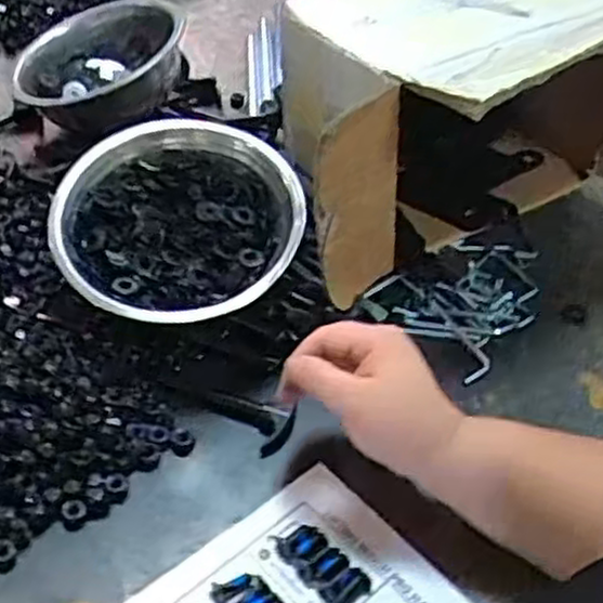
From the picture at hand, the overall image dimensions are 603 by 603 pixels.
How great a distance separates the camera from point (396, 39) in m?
0.643

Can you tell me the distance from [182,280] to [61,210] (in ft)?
0.359

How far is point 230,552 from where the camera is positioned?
536 millimetres

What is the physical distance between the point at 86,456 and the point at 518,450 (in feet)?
0.936

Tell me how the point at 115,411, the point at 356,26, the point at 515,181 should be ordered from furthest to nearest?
the point at 515,181, the point at 356,26, the point at 115,411

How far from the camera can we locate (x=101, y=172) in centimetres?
67.2

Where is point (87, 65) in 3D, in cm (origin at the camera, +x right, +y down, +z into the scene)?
(-22.0, -24.2, 87.4)

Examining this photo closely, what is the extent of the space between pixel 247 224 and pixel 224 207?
0.96 inches

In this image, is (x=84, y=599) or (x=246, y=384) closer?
(x=84, y=599)

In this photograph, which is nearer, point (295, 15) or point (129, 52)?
point (295, 15)

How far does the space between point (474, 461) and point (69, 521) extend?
264 millimetres

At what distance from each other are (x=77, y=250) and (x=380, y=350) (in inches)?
10.09

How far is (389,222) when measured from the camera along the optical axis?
2.247ft

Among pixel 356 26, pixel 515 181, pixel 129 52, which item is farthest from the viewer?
pixel 129 52

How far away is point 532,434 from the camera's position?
507 mm

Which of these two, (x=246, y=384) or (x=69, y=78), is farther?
(x=69, y=78)

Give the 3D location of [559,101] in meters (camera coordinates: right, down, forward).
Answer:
(0.240, -0.186, 0.790)

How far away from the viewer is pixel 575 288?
0.723m

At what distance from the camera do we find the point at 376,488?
22.52 inches

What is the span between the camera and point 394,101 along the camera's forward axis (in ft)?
1.971

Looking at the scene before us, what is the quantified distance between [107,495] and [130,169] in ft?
0.871

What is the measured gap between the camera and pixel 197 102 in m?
0.915

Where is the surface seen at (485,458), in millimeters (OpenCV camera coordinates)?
(108, 92, 489)
